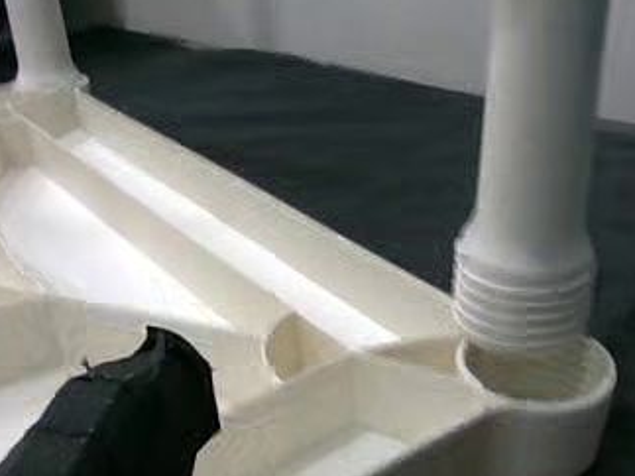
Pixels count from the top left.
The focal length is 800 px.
Q1. Is the surface at (405, 299) nearer the camera than the surface at (592, 416), or is it the reverse?
A1. surface at (592, 416)

Q2. Guess how far the surface at (575, 56) is from the lens. [inches]
A2. 9.2

Q3. Range to the surface at (571, 417) in inches?
A3. 9.6

Q4. For the log: distance between the surface at (575, 56) and the surface at (571, 417) in inches?
A4. 4.4

Q5. For this image, determine the depth of the surface at (2, 138). [inches]
A5. 21.8

